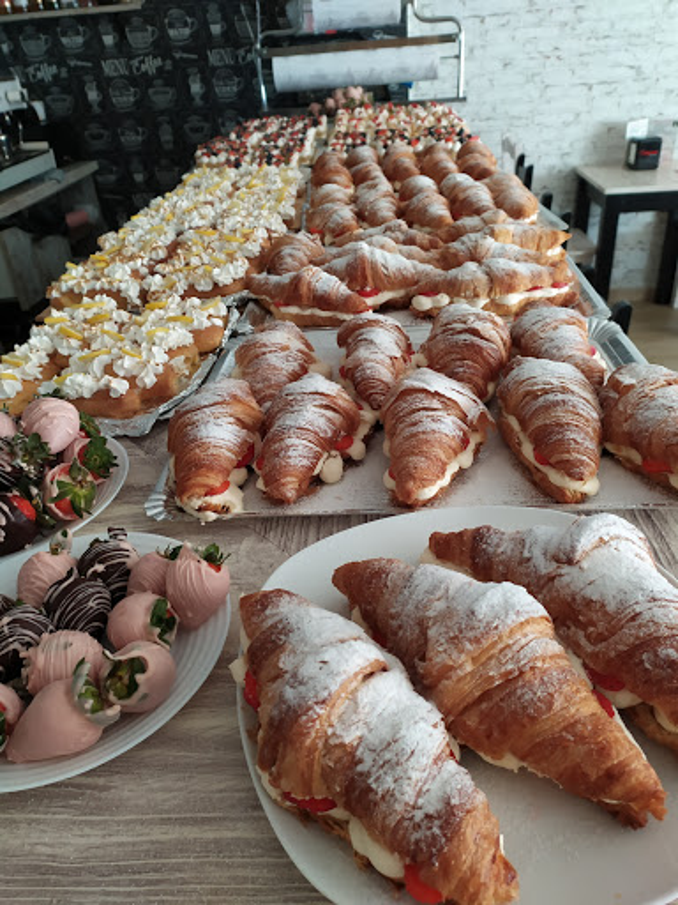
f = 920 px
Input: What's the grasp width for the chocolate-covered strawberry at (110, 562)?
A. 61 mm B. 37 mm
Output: B. 37 mm
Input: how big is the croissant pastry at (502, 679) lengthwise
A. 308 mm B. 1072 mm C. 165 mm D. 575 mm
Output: C. 165 mm
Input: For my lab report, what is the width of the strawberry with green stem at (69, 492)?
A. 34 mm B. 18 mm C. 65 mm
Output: A. 34 mm
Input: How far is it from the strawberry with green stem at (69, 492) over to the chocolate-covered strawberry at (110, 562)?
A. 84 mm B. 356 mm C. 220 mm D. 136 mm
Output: A. 84 mm
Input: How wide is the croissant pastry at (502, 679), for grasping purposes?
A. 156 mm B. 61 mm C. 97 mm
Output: B. 61 mm
